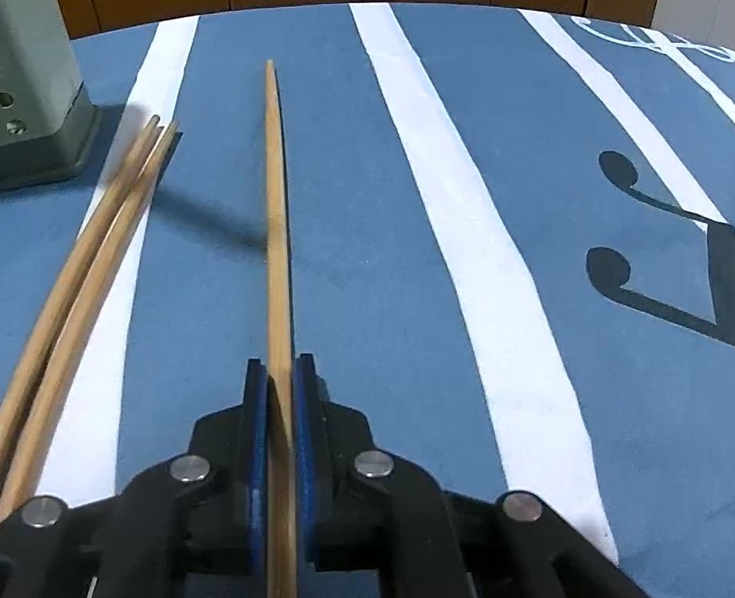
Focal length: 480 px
**Need depth of the surface at (167, 110) from the camera. No need to be exact. Don't use digits.**
Twenty centimetres

**Please report the distance between the lens and the blue striped tablecloth near (557, 295). No need to be exact. Don't use digits.**
Fifteen centimetres

**What's the range from the camera to the surface at (163, 516)? No need to be exact. Don't use digits.**
Six centimetres

**camera distance: the surface at (11, 73) less than the surface at (81, 130)? (Y/N)**
Y

